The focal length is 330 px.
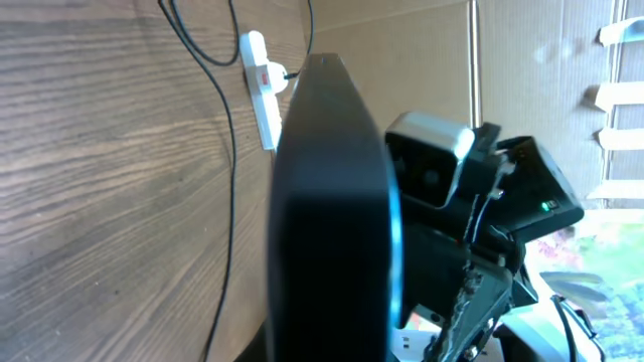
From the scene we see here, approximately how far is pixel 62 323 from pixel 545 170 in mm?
374

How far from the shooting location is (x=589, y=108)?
82.2 centimetres

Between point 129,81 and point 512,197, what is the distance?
1.195 ft

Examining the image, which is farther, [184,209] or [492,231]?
[184,209]

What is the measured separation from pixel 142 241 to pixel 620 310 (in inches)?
51.41

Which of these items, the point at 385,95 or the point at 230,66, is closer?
the point at 230,66

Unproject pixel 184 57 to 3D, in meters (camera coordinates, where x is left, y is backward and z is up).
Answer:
(0.176, -0.414, 0.158)

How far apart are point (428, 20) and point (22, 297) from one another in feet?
3.04

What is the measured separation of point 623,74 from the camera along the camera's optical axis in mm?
782

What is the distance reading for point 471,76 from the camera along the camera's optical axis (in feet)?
2.82

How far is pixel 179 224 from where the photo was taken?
38.2cm

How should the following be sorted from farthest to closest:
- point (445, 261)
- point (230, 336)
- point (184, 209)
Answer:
point (230, 336), point (184, 209), point (445, 261)

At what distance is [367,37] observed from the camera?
88.2 cm

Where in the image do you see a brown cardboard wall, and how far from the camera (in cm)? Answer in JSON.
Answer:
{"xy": [523, 60], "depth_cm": 82.2}

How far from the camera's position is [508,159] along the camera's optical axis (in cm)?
23.6

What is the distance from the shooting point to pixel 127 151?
32.2 centimetres

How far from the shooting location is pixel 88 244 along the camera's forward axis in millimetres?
276

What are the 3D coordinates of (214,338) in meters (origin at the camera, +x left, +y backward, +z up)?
(0.141, -0.425, -0.205)
